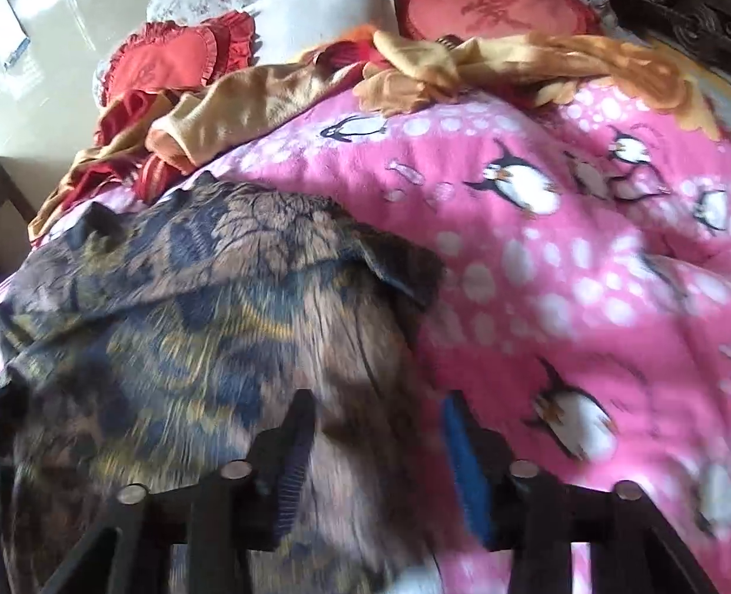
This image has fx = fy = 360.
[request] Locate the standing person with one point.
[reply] not in view
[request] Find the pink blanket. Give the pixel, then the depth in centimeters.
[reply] 605,274, 16.1 cm
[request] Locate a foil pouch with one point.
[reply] not in the image
